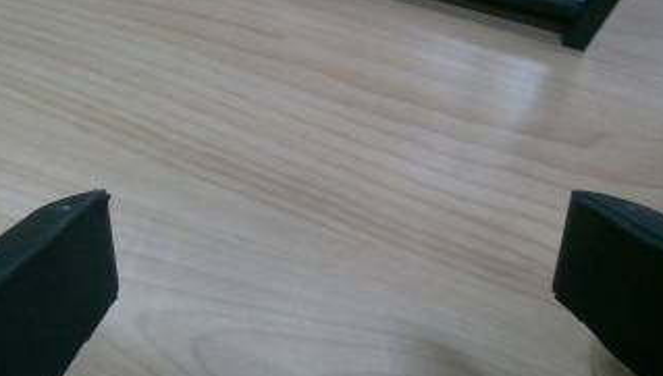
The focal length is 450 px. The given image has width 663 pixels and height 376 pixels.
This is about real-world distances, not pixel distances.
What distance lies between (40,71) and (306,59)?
0.10 m

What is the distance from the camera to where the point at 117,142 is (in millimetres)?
143

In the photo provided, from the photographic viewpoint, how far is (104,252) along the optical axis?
0.08 meters

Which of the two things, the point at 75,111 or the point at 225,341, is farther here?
the point at 75,111

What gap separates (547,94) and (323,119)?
0.10m

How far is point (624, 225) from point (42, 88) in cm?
17.4

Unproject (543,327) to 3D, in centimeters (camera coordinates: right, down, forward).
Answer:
(5.6, 3.7, 12.6)

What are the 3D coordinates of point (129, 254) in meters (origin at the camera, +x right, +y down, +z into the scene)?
(-0.055, 0.018, 0.120)

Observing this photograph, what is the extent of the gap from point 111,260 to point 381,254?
7.5 cm

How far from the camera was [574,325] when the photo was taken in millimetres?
128

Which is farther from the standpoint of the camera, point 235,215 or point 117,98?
point 117,98

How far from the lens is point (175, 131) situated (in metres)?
0.15

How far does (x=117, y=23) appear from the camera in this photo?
18.1cm

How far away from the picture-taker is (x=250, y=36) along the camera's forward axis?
0.19 m

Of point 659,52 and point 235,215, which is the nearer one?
point 235,215

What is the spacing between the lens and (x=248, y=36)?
0.616 ft

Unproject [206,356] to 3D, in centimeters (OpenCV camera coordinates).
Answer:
(-3.0, 4.0, 10.8)

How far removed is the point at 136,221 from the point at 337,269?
0.195 feet

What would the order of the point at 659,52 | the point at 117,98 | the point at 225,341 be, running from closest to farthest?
the point at 225,341
the point at 117,98
the point at 659,52

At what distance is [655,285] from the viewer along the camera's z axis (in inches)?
2.91

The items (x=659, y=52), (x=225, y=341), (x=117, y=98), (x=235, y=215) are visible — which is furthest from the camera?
(x=659, y=52)

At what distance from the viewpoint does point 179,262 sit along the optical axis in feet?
0.40

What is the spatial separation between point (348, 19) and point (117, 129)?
0.374 feet
